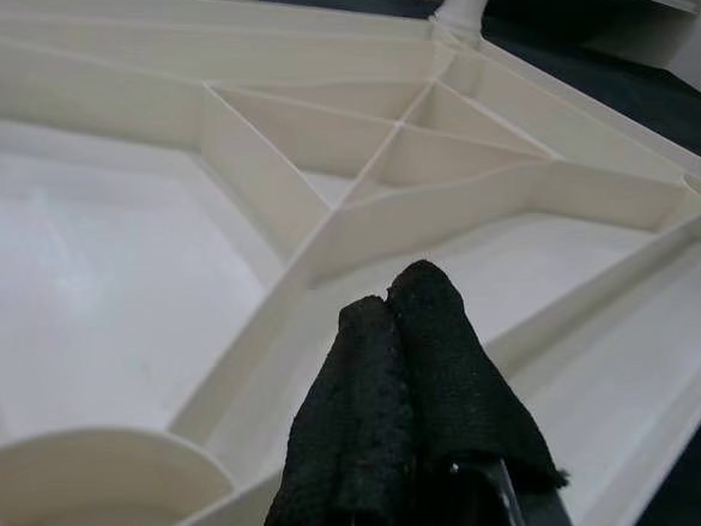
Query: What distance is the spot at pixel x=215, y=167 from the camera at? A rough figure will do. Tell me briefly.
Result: 21 centimeters or so.
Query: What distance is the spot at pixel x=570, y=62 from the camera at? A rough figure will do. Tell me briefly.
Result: 80 centimeters or so.
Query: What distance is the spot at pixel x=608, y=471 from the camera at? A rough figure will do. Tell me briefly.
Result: 14 centimeters or so.
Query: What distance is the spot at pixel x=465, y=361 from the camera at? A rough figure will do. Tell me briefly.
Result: 7 centimeters or so.
